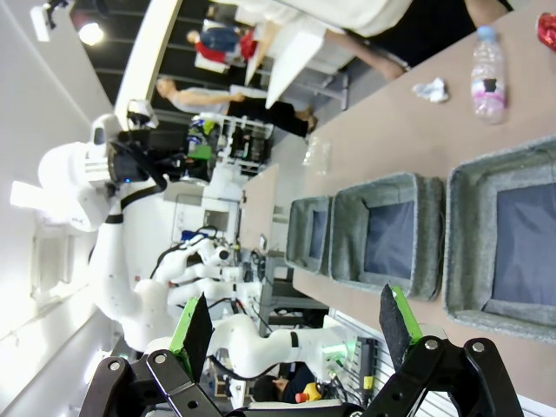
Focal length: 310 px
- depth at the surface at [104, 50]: 4.66 metres
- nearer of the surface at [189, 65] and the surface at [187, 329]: the surface at [187, 329]
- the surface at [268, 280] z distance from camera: 2.00 metres
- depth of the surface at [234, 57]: 3.31 metres
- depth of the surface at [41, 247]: 2.23 metres
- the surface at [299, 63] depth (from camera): 1.70 metres
